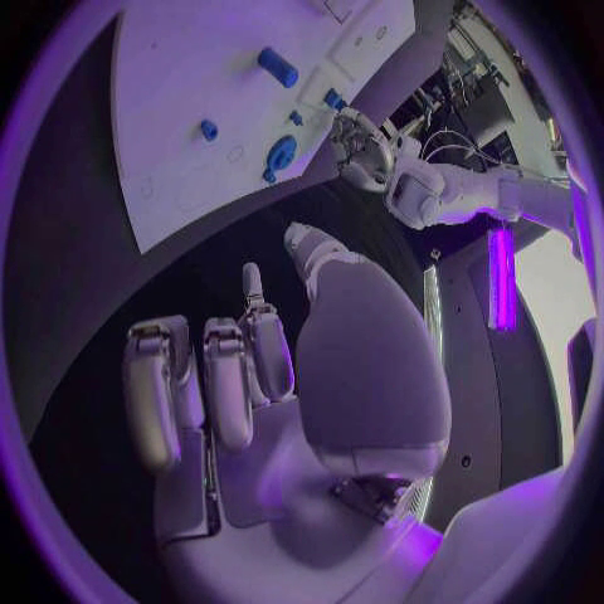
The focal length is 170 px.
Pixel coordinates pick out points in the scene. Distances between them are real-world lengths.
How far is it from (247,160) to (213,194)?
0.064m

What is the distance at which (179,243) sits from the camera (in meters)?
0.250

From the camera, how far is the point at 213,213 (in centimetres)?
27.7

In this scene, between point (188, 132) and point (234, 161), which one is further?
point (234, 161)

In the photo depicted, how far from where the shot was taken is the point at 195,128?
0.110m

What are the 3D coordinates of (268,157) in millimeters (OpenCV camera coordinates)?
(-46, -190, 239)

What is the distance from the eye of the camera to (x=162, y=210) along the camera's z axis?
151 millimetres

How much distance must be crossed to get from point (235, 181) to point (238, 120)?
97 mm

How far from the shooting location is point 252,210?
387mm

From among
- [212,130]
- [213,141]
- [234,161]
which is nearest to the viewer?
[212,130]

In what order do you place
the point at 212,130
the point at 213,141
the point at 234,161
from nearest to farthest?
the point at 212,130, the point at 213,141, the point at 234,161

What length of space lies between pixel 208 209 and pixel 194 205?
0.034 metres

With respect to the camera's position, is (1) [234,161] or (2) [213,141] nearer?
(2) [213,141]

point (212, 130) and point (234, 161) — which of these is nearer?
point (212, 130)

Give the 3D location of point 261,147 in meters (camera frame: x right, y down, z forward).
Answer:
(-0.053, -0.182, 0.209)

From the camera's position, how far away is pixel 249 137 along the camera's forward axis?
0.575ft

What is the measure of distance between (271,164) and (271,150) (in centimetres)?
2.2

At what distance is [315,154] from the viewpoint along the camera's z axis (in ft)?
1.216

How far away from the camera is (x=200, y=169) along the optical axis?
156mm

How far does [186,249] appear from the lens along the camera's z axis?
278 mm

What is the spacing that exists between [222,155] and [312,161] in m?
0.320

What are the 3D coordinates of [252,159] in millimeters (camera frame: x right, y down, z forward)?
(-67, -173, 217)

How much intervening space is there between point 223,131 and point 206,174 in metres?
0.050
